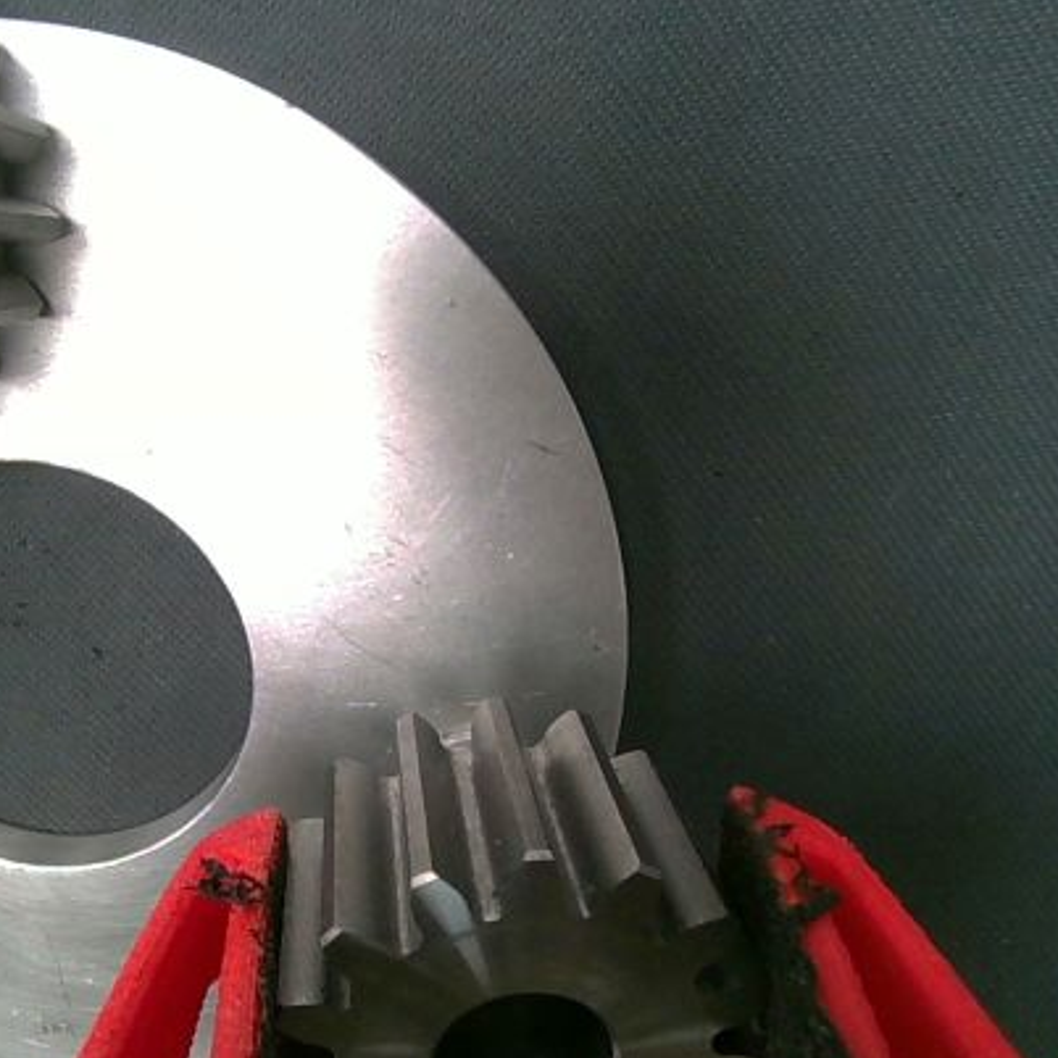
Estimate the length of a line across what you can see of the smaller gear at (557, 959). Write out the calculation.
Physical size ≈ 3.8 cm
Edges: (282, 959), (751, 959)
Size in the image = 751 - 282 = 469 px
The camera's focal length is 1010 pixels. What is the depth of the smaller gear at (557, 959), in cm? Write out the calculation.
Depth = focal length · physical size / size in the image = 1010 · 3.8 / 469 = 8.2 cm
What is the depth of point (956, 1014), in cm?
6.7
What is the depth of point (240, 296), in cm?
10.5
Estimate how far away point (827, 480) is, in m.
0.119
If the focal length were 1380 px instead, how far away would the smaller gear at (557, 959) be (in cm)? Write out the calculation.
Depth = focal length · physical size / size in the image = 1380 · 3.8 / 469 = 11.2 cm
